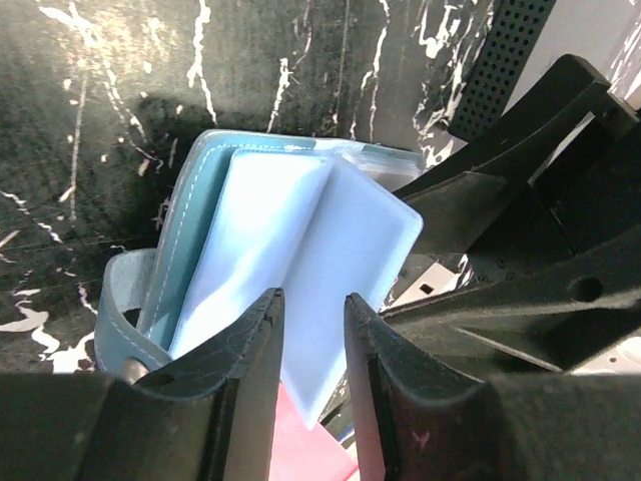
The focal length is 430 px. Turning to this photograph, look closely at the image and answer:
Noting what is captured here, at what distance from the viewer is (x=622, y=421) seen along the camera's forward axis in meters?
0.03

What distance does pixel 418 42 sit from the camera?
0.611ft

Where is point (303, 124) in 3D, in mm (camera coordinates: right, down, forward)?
(-6, -43, 162)

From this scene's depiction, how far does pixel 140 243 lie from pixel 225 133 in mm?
46

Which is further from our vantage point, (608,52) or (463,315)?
(608,52)

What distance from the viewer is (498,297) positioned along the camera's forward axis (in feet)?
0.47

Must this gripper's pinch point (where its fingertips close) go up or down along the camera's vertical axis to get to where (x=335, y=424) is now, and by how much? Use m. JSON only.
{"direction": "down", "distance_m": 0.165}

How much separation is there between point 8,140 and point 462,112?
215mm

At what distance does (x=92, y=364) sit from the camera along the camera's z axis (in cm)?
14.9

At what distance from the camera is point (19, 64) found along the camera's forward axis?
8.9cm

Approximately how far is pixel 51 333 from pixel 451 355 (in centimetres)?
14.1

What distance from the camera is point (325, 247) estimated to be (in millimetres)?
167

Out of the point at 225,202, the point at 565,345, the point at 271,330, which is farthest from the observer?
the point at 565,345

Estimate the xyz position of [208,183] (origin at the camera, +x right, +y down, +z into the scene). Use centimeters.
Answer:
(-3.2, -1.6, 12.6)

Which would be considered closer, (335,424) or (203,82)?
(203,82)

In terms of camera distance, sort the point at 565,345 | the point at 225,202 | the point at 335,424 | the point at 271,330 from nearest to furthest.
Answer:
1. the point at 271,330
2. the point at 225,202
3. the point at 565,345
4. the point at 335,424

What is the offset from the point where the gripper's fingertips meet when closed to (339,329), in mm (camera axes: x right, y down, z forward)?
(10, 14, 12)

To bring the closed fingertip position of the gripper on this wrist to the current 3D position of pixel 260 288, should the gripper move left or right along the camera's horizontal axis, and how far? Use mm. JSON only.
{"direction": "left", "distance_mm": 21}

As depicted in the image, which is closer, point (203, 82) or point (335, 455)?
point (203, 82)

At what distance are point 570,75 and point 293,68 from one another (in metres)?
0.10

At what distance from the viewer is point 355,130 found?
187mm

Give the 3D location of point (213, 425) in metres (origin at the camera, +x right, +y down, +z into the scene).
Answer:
(-0.014, 0.023, 0.054)

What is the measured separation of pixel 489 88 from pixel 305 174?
0.13 meters

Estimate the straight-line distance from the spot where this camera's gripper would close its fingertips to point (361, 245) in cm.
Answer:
2.6

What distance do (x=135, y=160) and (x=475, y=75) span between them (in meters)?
0.19

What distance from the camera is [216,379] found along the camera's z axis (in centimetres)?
7.2

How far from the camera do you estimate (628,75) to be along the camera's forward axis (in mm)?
534
